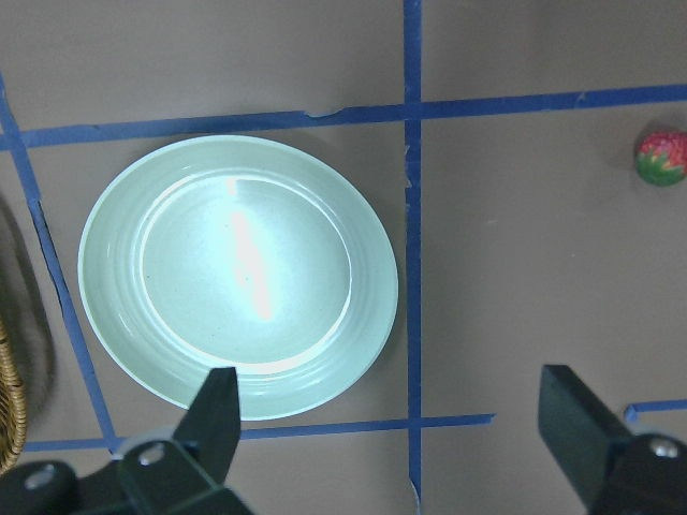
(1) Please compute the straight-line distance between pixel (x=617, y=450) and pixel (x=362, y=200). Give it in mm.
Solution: 206mm
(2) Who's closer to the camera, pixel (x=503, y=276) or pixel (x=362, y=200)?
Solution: Pixel (x=362, y=200)
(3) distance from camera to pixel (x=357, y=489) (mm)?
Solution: 417mm
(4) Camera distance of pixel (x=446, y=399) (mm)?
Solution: 381mm
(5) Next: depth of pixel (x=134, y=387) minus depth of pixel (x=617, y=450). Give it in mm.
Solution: 264mm
